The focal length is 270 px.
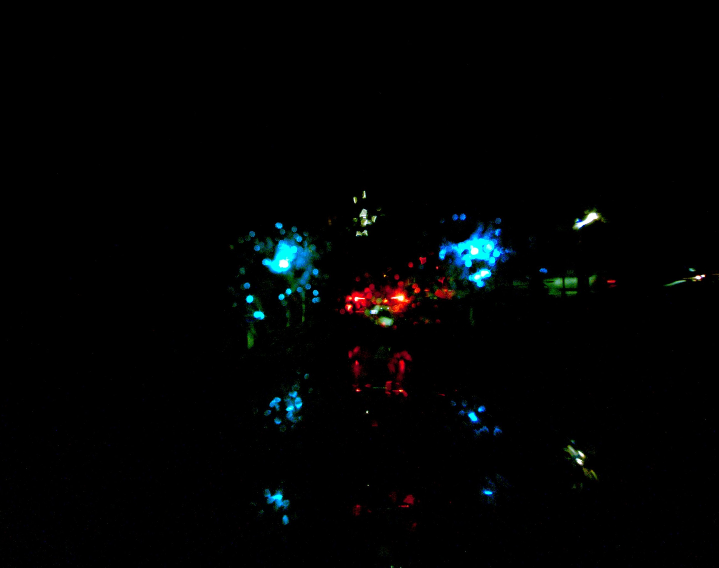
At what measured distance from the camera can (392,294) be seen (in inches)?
331

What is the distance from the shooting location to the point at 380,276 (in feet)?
101

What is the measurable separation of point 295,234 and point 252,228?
32.7ft

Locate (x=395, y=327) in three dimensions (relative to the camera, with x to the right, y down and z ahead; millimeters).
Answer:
(998, 1450, 8741)

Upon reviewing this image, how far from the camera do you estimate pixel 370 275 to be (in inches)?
1214

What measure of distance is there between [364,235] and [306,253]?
283 inches

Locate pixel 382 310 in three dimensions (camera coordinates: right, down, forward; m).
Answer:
(0.55, 0.87, 8.36)

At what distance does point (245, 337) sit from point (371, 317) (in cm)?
369

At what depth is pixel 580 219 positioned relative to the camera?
15.4 metres

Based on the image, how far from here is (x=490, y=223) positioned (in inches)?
328

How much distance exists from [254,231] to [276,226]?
4.21 m

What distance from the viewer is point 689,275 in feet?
104

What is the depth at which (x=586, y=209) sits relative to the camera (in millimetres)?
15148

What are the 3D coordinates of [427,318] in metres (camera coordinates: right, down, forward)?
(2.89, 1.65, 12.39)

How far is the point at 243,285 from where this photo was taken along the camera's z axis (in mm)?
30395

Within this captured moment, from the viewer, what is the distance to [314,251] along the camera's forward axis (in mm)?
31239
